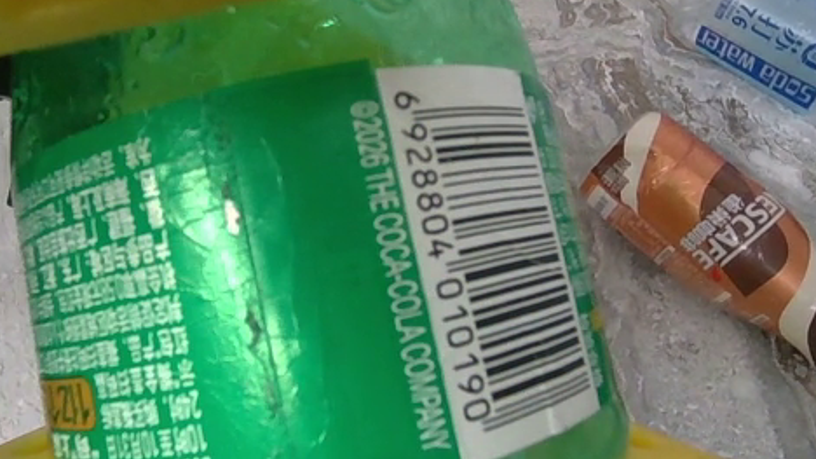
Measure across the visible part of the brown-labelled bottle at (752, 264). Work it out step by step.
Actual size ≈ 5.0 cm
Edge pixels: (722, 304), (791, 214)
Apparent size = √((791 - 722)² + (304 - 214)²) = 113 px
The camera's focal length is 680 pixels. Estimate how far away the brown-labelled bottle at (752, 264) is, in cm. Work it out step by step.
Distance from the camera = focal length · actual size / apparent size = 680 · 5.0 / 113 = 30.1 cm
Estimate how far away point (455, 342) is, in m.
0.058
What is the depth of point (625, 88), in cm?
42.8
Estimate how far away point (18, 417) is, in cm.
34.5
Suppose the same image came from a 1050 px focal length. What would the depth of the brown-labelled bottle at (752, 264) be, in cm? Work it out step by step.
Distance from the camera = focal length · actual size / apparent size = 1050 · 5.0 / 113 = 46.5 cm
